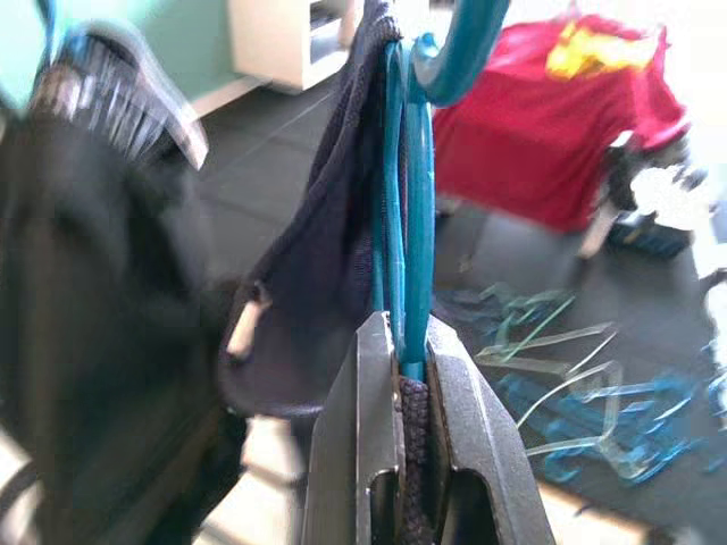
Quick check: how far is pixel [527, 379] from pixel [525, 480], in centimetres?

101.6

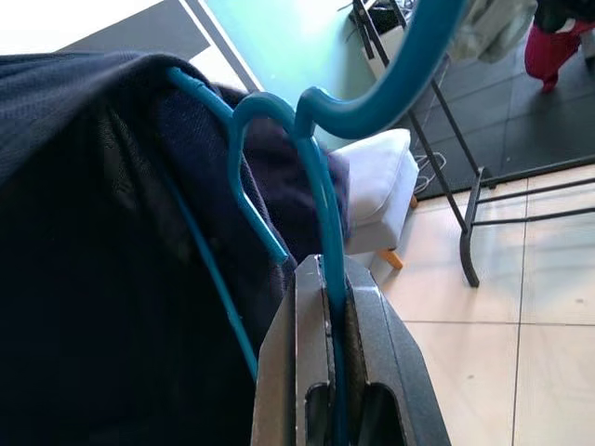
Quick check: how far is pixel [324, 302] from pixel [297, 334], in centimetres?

1.0

